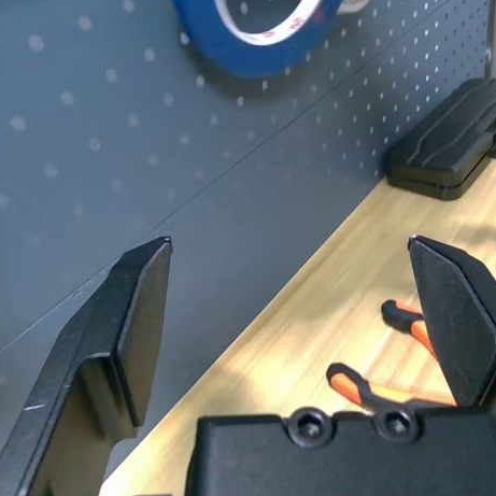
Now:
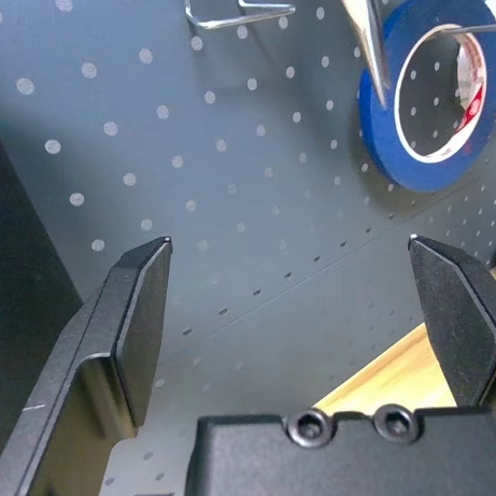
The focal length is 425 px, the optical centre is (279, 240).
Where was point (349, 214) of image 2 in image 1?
[199, 137]
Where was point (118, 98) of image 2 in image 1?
out of view
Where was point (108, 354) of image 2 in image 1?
on the gripper
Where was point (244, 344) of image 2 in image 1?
hidden
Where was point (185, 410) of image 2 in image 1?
hidden
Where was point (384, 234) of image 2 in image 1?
[250, 155]
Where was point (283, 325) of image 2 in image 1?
hidden
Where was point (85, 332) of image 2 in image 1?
on the gripper
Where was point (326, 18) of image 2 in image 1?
out of view
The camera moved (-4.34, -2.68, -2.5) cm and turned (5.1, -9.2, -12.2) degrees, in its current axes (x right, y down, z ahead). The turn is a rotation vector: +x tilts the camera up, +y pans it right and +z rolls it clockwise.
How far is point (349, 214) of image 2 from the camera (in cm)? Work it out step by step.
Match in image 1: (199, 137)
Lens distortion: small
Corrected for the turn = (199, 137) rotated by (-5.1, 9.2, 12.2) degrees = (287, 170)
Parallax in x = 287 - 349 = -62 px
Pixels from centre = 287 - 279 = 8 px
Depth = (focal length * move right - pixels from centre * move ahead) / parallax = (425 * (-4.34) - 8 * (-2.5)) / (-62) = (-1844.5 - (-20)) / (-62) = -1824.5 / (-62) = 29.4 cm
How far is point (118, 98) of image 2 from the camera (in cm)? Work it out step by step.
Match in image 1: out of view, so can't triangulate
Estimated depth: about 18.8 cm
